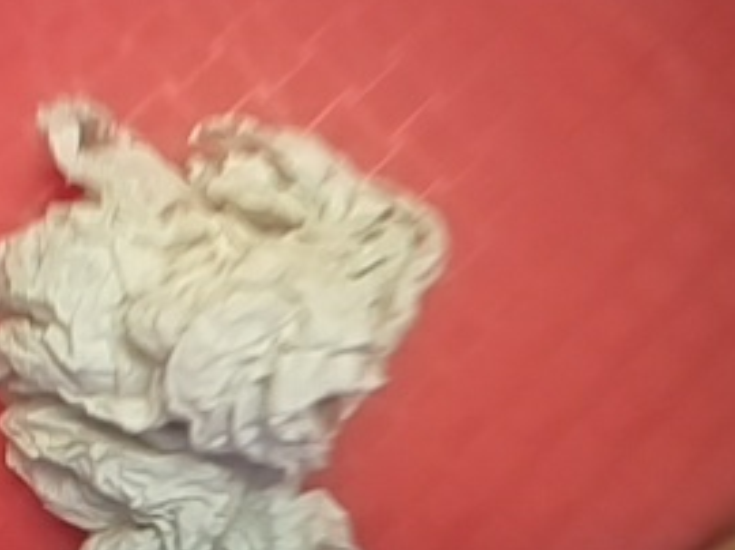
<question>Determine whether the spot at pixel x=608, y=284 or the spot at pixel x=200, y=407 is closer to the camera.</question>
<answer>The spot at pixel x=200, y=407</answer>
<question>Based on this photo, what's the distance between the spot at pixel x=608, y=284 and the spot at pixel x=404, y=132?</question>
<answer>3.4 centimeters</answer>
<question>I need the actual distance from the spot at pixel x=543, y=461 to the spot at pixel x=151, y=284, not the on-screen one.</question>
<answer>6.0 centimeters</answer>
<question>I want to know how far the spot at pixel x=404, y=132 is from the camera.</question>
<answer>12.3 centimeters</answer>
<question>what's the real distance the spot at pixel x=200, y=407 to the spot at pixel x=325, y=363</question>
<answer>1.2 centimeters</answer>
